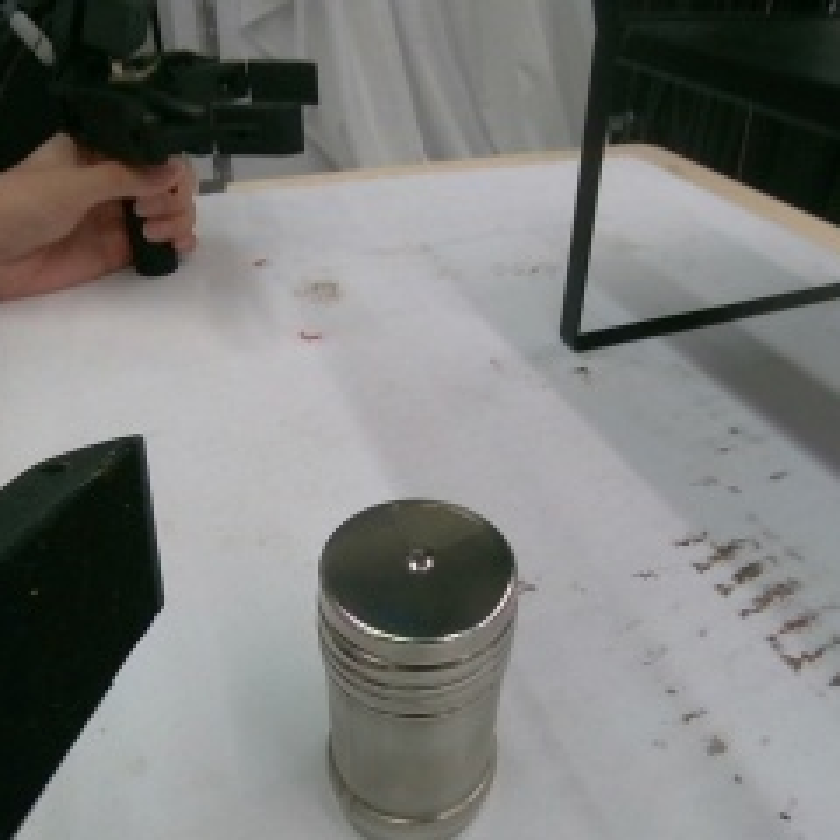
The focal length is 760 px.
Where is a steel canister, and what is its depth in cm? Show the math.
Pixel: (414, 659)
Opposite edges: (327, 670), (505, 670)
Span in pixels = 505 − 327 = 178 px
Physical span ≈ 3.6 cm
Distance from the camera = focal length × physical span ÷ span in pixels = 760 × 3.6 ÷ 178 = 15.4 cm
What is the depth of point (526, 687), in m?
0.223
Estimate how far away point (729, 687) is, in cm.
22.5
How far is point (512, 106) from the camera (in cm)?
189.3
